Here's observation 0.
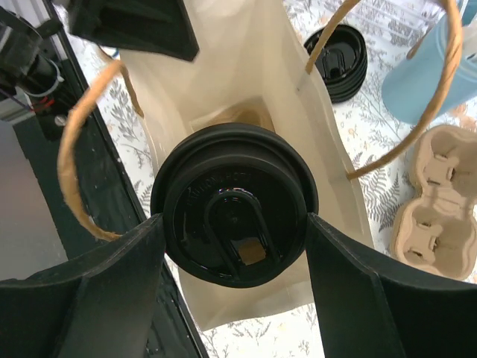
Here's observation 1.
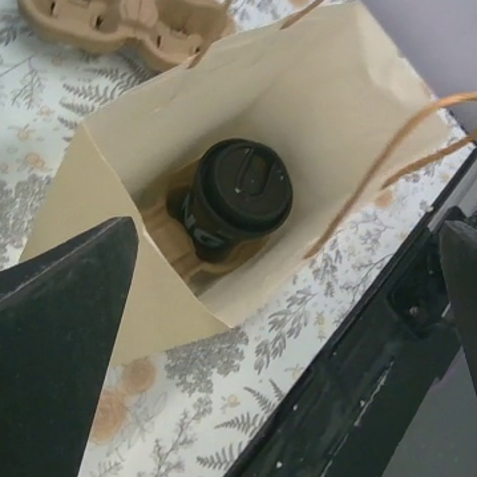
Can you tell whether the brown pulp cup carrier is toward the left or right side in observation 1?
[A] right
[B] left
B
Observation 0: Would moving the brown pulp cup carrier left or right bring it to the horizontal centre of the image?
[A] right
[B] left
B
